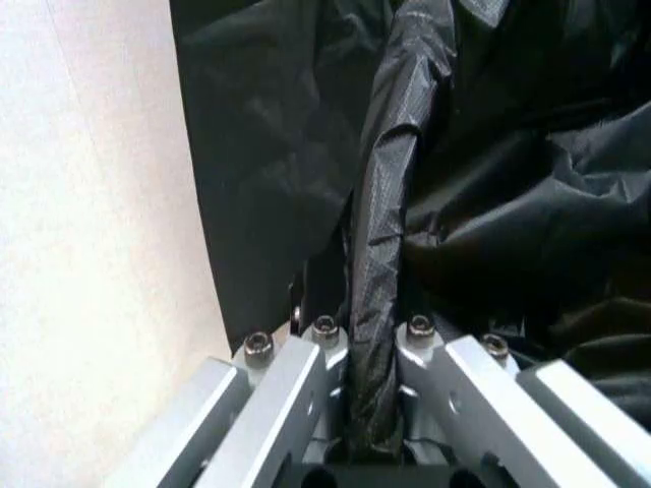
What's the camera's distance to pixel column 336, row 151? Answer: ~300 millimeters.
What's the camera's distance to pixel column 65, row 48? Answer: ~212 millimeters.
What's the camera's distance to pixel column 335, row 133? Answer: ~295 millimeters.
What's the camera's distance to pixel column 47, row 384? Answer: ~266 millimeters.
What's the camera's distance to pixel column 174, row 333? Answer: ~298 millimeters.
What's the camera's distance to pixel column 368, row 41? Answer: ~272 millimeters.
